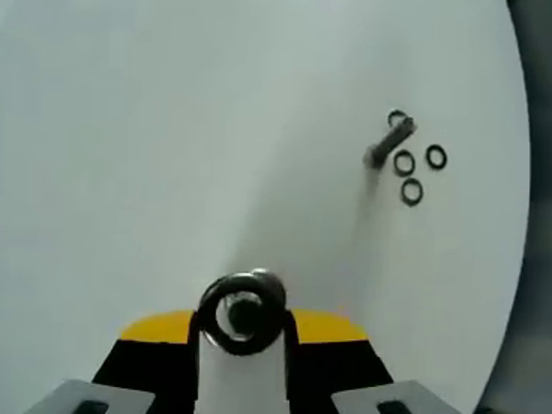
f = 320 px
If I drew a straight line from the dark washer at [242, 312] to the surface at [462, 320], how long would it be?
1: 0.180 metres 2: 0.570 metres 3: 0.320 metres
1
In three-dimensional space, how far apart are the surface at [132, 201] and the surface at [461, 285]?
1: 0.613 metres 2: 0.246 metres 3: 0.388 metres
2
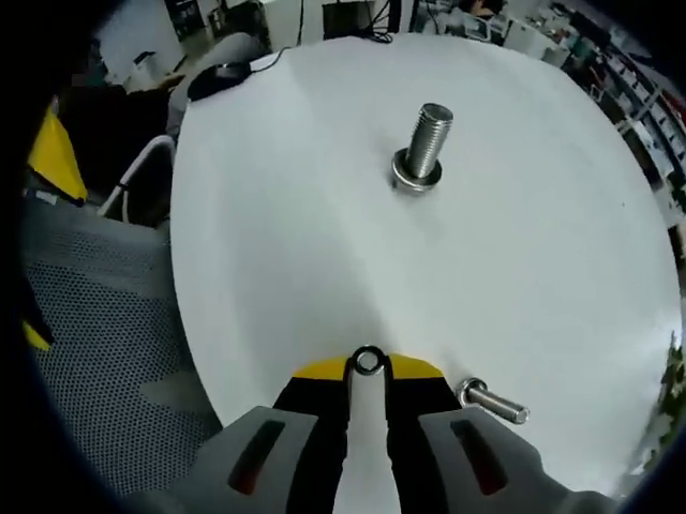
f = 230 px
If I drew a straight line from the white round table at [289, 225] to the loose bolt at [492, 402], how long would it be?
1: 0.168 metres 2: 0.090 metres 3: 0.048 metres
1
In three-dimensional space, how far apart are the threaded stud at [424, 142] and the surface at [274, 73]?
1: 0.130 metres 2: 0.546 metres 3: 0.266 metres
3
